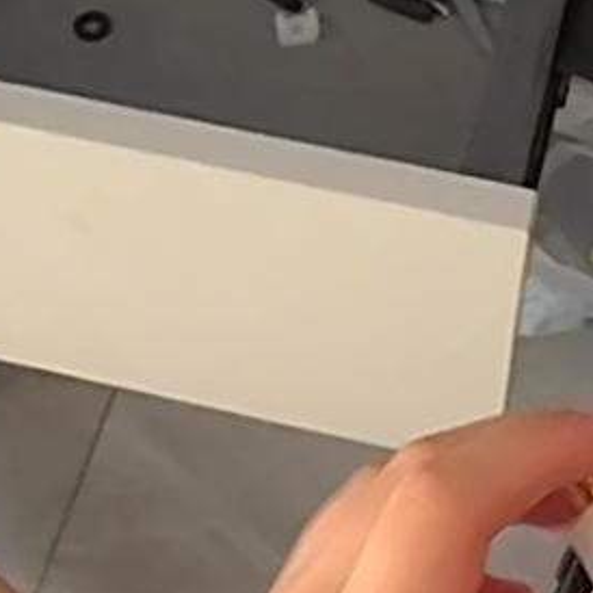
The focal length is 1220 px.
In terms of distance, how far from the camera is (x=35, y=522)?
84.3 cm

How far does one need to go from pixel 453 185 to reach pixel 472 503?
0.235 meters

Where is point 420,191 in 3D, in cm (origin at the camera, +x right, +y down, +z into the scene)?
(4.3, -3.6, 41.8)

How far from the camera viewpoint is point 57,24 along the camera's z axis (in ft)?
2.289

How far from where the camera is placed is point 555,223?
88.5cm

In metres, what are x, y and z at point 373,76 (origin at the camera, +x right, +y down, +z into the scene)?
(0.042, -0.118, 0.665)

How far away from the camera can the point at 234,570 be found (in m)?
0.808

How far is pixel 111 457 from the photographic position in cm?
85.8

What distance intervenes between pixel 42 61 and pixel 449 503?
1.772 ft

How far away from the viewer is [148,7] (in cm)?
70.1

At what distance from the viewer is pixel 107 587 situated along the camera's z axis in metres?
0.811

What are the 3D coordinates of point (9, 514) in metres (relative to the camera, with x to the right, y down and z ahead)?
(-0.196, 0.150, 0.852)

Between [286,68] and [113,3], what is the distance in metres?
0.107

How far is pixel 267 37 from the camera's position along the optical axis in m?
0.684

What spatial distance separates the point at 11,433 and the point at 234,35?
1.152 feet

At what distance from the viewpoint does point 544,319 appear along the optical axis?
0.849 m
